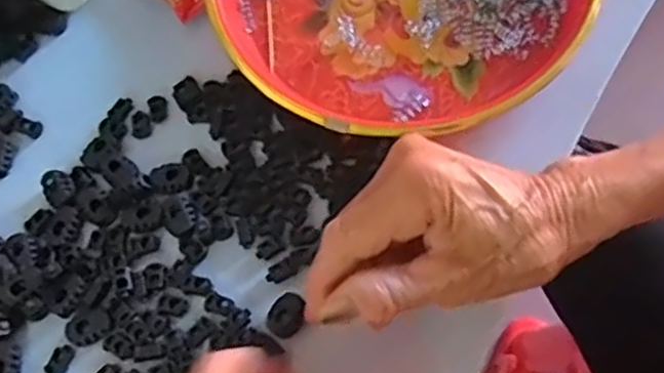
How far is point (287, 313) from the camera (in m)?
0.339
